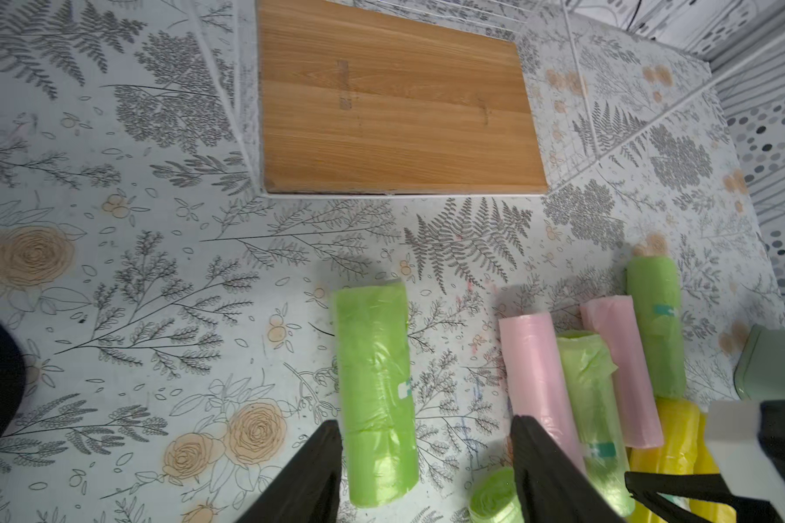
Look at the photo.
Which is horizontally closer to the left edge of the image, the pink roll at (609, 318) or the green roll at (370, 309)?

the green roll

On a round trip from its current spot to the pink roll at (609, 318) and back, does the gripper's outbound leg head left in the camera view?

no

